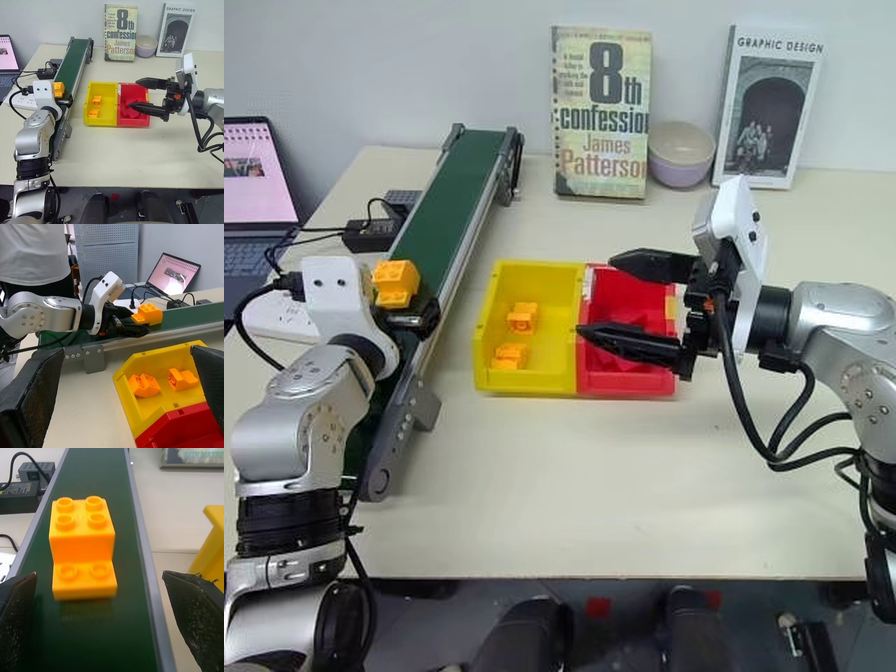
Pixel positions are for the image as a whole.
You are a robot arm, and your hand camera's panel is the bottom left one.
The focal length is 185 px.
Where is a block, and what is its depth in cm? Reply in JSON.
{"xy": [81, 543], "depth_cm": 9.2}
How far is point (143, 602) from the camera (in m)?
0.102
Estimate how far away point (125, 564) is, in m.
0.120
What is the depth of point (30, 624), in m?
0.091
